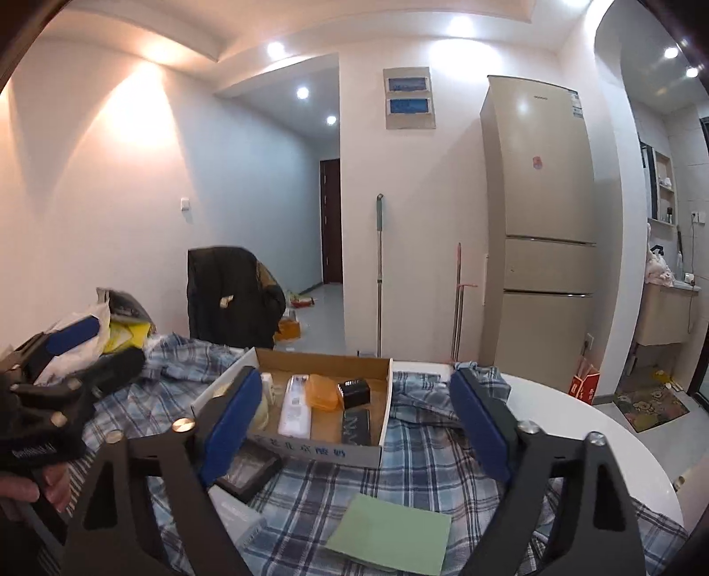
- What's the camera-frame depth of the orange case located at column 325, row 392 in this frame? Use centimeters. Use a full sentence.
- The z-distance from the camera to the orange case located at column 325, row 392 is 35.5 cm.
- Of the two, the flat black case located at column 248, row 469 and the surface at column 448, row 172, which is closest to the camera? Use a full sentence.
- In this photo, of the flat black case located at column 248, row 469 and the surface at column 448, row 172, the one closer to the camera is the flat black case located at column 248, row 469.
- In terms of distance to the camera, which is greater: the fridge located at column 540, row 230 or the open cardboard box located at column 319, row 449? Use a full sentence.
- Looking at the fridge located at column 540, row 230 and the open cardboard box located at column 319, row 449, the one further back is the fridge.
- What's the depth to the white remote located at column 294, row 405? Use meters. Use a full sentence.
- In camera coordinates, the white remote located at column 294, row 405 has a depth of 0.336 m.
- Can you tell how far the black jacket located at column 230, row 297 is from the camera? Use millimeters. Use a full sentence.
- The distance from the camera to the black jacket located at column 230, row 297 is 1501 mm.
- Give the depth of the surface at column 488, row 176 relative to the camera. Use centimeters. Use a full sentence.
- The surface at column 488, row 176 has a depth from the camera of 133.4 cm.
